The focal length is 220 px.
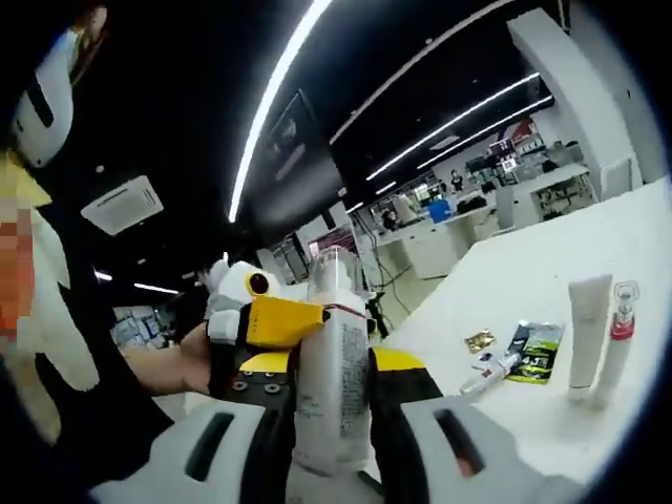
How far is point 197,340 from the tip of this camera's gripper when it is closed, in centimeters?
15.8

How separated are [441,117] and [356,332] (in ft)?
17.00

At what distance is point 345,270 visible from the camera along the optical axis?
0.12m

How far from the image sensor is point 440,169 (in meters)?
5.45

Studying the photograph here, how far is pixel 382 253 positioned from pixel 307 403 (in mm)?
4023

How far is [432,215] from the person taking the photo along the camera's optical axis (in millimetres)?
2774

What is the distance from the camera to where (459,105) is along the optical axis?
3.30 meters

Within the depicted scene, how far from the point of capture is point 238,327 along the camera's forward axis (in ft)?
0.41

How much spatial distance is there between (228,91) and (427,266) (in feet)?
10.71

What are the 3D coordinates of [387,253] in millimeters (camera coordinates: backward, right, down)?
(-4033, 1019, 14)

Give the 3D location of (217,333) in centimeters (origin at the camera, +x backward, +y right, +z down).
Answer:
(-12.7, -7.7, 5.4)

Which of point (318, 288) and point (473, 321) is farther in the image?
point (473, 321)

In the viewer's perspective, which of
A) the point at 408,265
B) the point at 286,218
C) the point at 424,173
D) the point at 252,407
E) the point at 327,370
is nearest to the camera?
the point at 252,407

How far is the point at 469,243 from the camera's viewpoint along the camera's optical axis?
2634 millimetres

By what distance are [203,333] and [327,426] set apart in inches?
6.65

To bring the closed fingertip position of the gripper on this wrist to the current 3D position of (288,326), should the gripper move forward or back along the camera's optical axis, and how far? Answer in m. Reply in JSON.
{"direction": "back", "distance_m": 0.029}

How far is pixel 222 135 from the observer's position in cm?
216.1

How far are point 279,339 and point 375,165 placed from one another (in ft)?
18.87

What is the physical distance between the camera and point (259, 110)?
1.75 metres

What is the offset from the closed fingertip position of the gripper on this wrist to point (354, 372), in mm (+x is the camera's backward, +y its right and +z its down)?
(39, -2, -2)

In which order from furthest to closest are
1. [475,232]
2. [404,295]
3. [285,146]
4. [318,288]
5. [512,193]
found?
[404,295], [475,232], [512,193], [285,146], [318,288]

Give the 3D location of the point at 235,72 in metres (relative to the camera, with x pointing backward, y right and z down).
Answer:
(-1.405, -0.902, -1.672)

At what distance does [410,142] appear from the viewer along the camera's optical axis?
4.56 m

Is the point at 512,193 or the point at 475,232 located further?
the point at 475,232

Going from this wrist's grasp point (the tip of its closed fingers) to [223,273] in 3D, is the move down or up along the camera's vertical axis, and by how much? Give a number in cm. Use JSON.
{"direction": "up", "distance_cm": 3.3}

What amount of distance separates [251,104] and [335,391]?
2.64m

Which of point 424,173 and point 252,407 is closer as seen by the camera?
point 252,407
